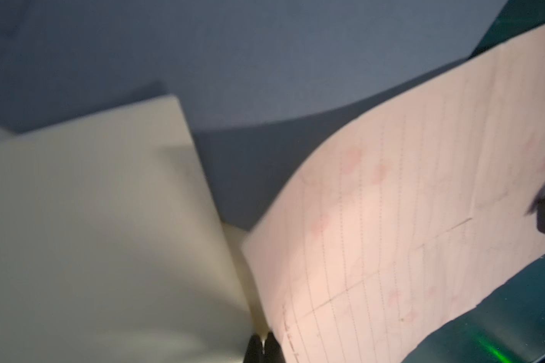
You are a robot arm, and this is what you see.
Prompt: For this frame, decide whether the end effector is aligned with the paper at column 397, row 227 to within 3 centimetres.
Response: No.

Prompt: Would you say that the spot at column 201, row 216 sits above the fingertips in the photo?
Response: Yes.

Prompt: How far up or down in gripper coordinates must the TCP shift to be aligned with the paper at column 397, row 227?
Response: Up: 3.2 centimetres.

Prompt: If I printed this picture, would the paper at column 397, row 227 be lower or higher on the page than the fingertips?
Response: Higher.

